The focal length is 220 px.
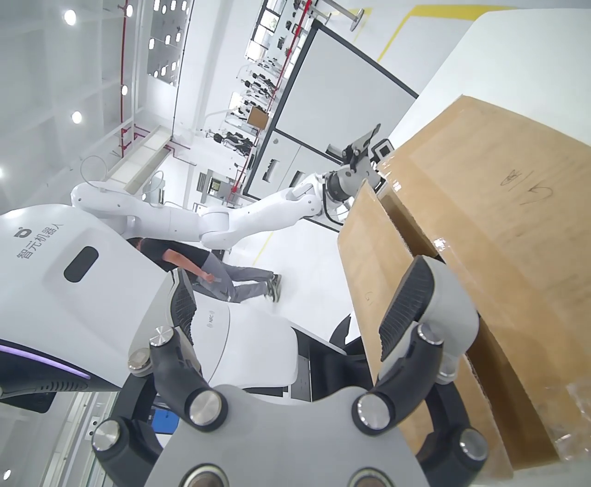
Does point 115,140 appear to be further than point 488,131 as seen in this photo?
Yes

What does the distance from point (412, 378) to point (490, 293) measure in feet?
0.480

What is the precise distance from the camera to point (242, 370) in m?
0.410

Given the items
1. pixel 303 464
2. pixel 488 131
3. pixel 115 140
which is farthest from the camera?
pixel 115 140

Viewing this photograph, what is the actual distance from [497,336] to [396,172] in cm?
21.6

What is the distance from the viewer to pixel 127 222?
511 millimetres

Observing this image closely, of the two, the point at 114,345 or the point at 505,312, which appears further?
the point at 114,345

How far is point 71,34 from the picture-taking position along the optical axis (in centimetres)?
277.3

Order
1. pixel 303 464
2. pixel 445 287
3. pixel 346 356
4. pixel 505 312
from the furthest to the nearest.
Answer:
1. pixel 346 356
2. pixel 505 312
3. pixel 445 287
4. pixel 303 464

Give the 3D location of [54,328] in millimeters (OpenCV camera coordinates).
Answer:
(-302, 103, 264)

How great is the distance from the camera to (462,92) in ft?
1.415

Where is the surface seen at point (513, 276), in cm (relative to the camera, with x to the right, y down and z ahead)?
(15.4, 2.0, 15.0)

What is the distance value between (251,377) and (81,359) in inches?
10.24

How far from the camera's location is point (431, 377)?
0.213ft

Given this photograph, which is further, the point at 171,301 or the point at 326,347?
the point at 326,347

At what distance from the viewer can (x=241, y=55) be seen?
172.27 inches

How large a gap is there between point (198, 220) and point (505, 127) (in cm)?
61.3

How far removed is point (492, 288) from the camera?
0.521 feet

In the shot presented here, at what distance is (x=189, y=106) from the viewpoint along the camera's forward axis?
5.107 meters

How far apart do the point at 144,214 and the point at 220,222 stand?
17.4 centimetres

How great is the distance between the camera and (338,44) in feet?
2.304

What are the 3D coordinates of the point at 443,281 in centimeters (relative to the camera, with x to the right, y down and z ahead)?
(5.4, 1.3, 7.9)

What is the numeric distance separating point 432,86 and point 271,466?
73.3 centimetres
